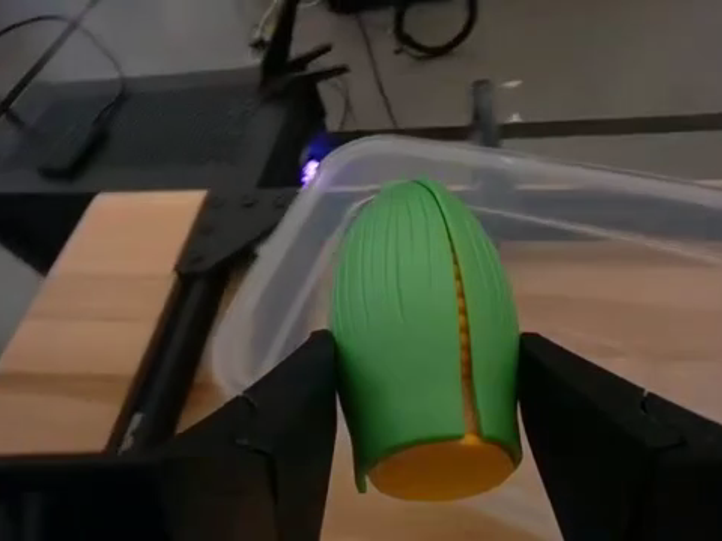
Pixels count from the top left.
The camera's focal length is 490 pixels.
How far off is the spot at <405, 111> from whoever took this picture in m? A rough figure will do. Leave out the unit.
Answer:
1.6
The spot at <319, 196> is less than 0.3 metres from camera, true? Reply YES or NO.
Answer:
YES
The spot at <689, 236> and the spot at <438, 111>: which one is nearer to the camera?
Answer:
spot at <689, 236>
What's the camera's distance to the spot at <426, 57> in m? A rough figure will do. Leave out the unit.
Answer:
1.8
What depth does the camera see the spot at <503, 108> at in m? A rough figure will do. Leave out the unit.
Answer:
1.5
